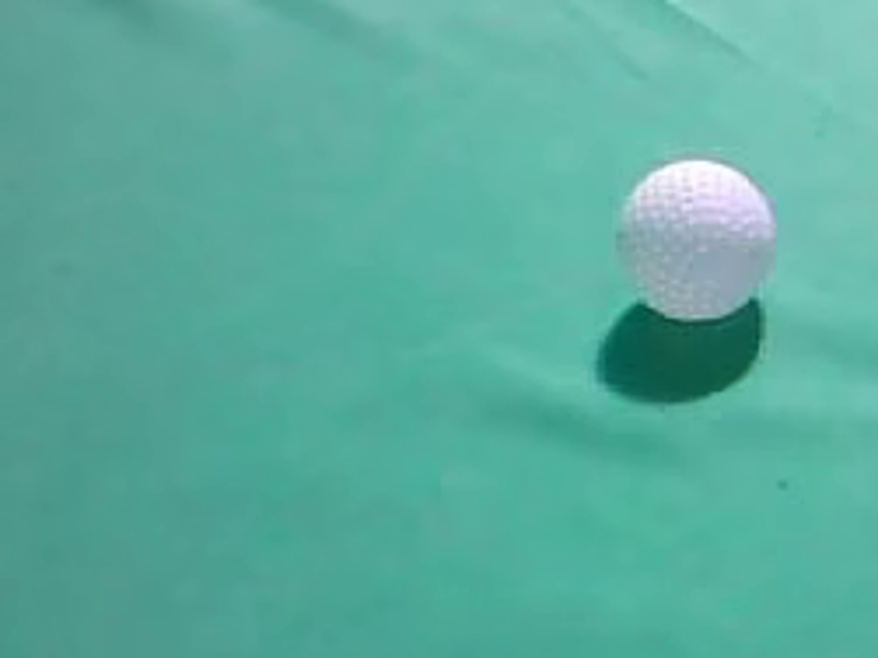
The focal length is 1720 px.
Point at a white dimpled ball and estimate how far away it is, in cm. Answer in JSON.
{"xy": [701, 218], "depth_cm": 41.1}
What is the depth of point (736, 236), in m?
0.41
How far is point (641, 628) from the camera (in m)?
0.37
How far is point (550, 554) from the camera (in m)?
0.39
